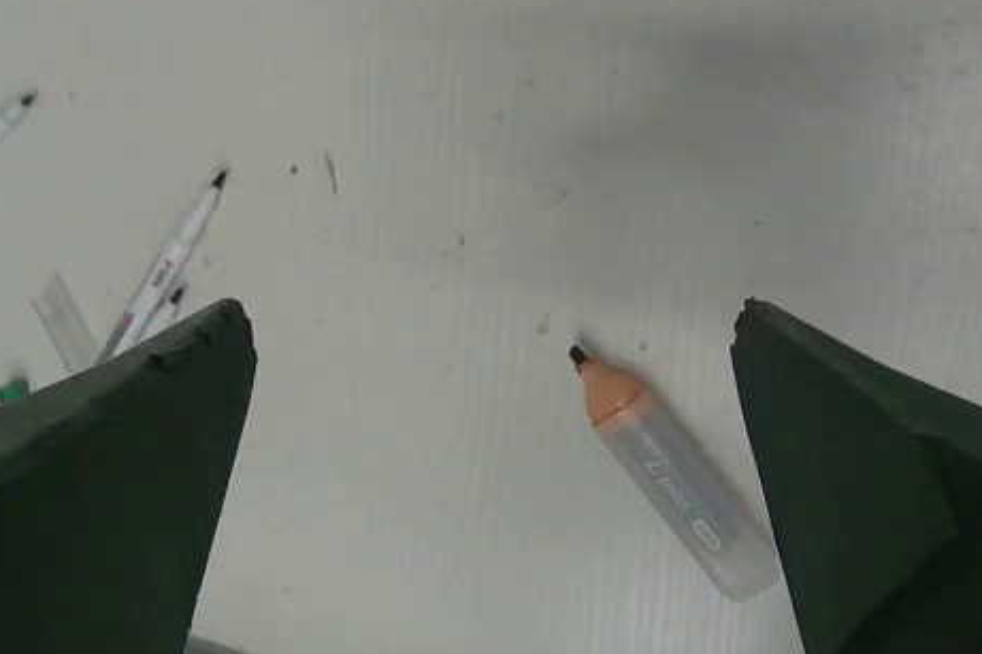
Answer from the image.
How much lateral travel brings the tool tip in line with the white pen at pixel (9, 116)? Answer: left by 0.21 meters
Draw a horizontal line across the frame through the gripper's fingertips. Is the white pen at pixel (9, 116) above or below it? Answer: above
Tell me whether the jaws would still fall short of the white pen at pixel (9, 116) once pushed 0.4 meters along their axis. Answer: nope
